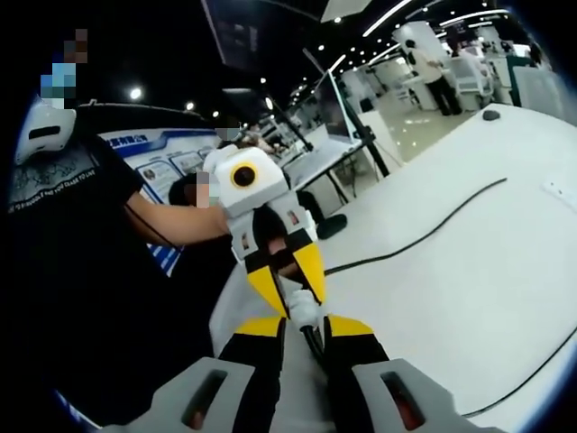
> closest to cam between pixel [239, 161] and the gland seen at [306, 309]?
the gland seen at [306, 309]
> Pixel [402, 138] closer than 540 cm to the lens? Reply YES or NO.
YES
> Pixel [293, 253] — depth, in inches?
approx. 6.9 in
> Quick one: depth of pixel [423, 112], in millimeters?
approx. 2791 mm
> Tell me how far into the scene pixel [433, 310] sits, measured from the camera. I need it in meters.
approx. 0.207 m
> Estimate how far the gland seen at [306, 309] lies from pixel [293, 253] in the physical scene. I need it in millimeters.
approx. 69 mm
